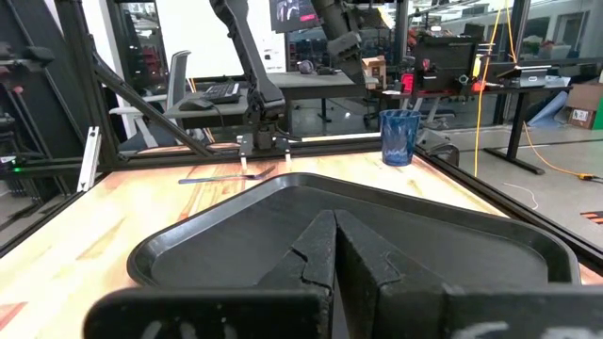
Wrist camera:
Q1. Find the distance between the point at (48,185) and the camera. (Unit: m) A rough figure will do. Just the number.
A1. 2.4

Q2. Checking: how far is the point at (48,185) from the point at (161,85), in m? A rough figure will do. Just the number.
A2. 1.6

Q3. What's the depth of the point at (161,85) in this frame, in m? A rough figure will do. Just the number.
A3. 3.5

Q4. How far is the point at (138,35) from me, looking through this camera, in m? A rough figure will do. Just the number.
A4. 3.3

